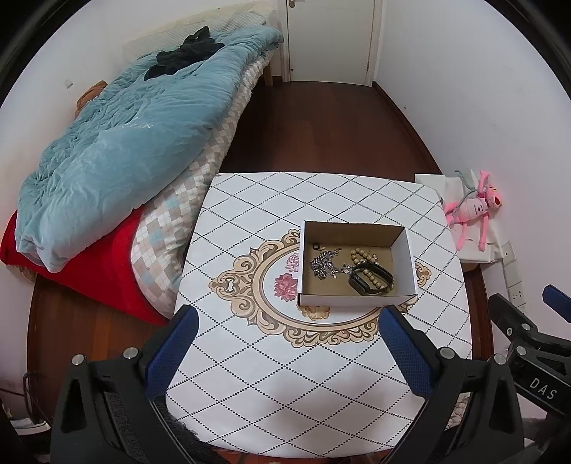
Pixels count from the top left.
quick q: the spot at pixel [413, 201] under 10 inches from the cam?
A: No
B: Yes
Answer: A: No
what is distance of the spot at pixel [211, 182] to the camera
A: 2.5 inches
B: 5.1 inches
C: 10.3 inches
D: 20.8 inches
Answer: D: 20.8 inches
How far into the scene is the spot at pixel [181, 404], counting from the camera?
A: 10.2 inches
B: 16.4 inches
Answer: A: 10.2 inches
Please compute the straight-line distance between the spot at pixel [334, 158] and the spot at pixel [211, 182].
A: 66.9 inches
B: 33.6 inches
Answer: B: 33.6 inches
What is the distance between the camera and the spot at pixel [334, 158]?
A: 91.4 inches
B: 45.8 inches
Answer: B: 45.8 inches
Depth to the spot at pixel [459, 176], please.
A: 19.3 inches
B: 30.3 inches
C: 75.2 inches
D: 47.8 inches
Answer: B: 30.3 inches
